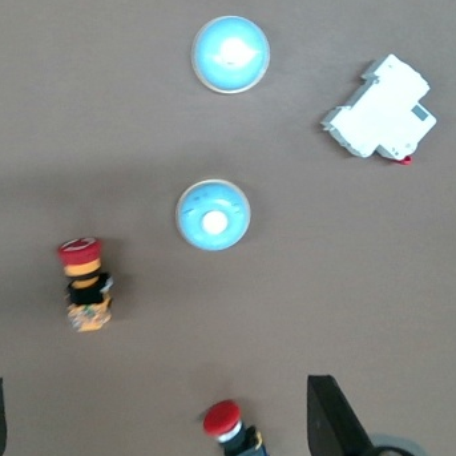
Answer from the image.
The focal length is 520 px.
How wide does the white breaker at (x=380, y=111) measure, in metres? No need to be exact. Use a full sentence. The white breaker at (x=380, y=111) is roughly 0.08 m across.
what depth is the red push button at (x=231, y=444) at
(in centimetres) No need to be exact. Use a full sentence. The red push button at (x=231, y=444) lies at roughly 47 cm from the camera.
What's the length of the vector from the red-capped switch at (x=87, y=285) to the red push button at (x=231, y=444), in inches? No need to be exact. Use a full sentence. The red push button at (x=231, y=444) lies at a distance from the red-capped switch at (x=87, y=285) of about 8 in.
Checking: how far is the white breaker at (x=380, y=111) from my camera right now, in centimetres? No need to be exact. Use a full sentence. From the viewpoint of this photo, the white breaker at (x=380, y=111) is 42 cm away.
